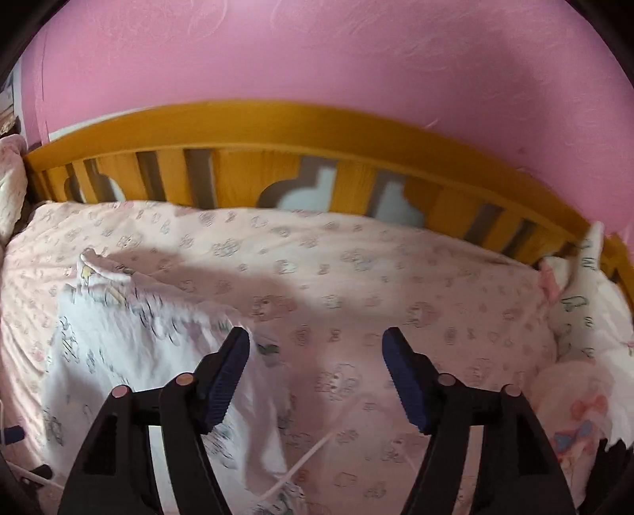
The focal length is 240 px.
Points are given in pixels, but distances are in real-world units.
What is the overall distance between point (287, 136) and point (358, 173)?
9.5 centimetres

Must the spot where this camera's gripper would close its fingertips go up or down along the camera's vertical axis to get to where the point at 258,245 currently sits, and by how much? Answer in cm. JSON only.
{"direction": "up", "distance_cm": 6.3}

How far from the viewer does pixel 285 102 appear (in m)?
0.223

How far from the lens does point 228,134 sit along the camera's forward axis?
0.245m

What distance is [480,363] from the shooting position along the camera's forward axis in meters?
0.229

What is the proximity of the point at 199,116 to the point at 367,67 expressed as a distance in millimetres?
207

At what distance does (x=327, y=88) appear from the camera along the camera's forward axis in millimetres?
234

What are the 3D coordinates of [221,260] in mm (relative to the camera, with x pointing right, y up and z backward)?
(-113, 9, -276)

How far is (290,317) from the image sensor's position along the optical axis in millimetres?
247

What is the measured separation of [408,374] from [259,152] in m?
0.274

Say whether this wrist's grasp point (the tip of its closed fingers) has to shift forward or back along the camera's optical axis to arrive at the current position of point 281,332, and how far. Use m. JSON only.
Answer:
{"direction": "forward", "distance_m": 0.108}

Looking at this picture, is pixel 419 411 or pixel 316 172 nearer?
pixel 419 411

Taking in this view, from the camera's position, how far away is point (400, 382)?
0.085m

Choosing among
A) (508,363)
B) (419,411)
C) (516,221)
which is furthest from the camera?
(516,221)

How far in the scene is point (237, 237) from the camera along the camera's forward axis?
292mm

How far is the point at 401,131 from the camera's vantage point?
228mm

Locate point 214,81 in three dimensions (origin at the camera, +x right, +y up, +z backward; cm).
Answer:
(-13.1, 23.9, -22.6)

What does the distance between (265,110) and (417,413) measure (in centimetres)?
28.7

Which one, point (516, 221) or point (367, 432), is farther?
point (516, 221)

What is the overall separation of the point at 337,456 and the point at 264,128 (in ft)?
1.131

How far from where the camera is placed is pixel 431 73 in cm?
19.9

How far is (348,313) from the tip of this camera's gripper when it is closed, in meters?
0.130

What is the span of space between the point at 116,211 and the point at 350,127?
0.378 meters

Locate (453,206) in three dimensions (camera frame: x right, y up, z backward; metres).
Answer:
(0.187, 0.083, -0.289)

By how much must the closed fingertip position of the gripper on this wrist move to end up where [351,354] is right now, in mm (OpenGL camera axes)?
(33, -49, -101)

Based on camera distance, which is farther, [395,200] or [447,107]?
[395,200]

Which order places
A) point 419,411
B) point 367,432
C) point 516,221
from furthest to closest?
point 516,221 > point 367,432 > point 419,411
